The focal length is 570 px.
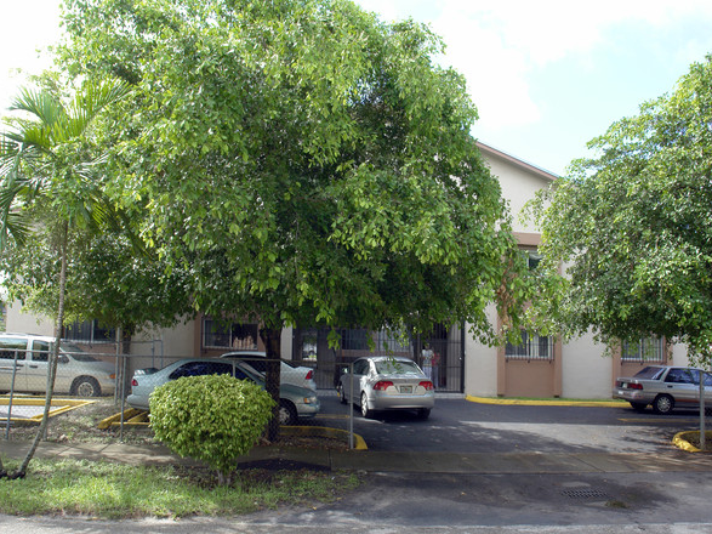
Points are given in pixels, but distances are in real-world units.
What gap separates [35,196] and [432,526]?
20.2ft

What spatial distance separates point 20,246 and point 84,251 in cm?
88

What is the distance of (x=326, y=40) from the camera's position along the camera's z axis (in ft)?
21.6

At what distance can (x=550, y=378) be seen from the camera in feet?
60.1

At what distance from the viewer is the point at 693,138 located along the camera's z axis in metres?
9.93

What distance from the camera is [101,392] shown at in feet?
43.3

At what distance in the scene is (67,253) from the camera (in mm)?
8276

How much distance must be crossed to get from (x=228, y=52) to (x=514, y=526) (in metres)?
6.08

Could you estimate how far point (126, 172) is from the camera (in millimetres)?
6342

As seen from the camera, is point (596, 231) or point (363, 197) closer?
point (363, 197)

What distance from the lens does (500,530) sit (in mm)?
6079

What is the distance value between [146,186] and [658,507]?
23.8 ft

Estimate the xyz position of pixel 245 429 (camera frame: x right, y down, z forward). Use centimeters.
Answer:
(-132, 194, 681)

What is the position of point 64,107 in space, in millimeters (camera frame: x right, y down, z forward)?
(-3910, -2143, 7656)

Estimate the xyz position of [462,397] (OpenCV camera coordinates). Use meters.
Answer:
(3.42, 4.18, 18.14)

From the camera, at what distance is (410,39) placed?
7911 mm

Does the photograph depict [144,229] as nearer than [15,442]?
Yes

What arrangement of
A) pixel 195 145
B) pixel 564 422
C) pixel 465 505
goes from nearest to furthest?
pixel 195 145 < pixel 465 505 < pixel 564 422

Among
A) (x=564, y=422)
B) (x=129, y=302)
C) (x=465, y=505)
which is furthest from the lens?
(x=564, y=422)

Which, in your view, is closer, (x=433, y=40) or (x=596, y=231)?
(x=433, y=40)

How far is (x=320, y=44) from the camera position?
21.5ft

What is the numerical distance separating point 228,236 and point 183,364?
604cm

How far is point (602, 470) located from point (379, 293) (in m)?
4.70
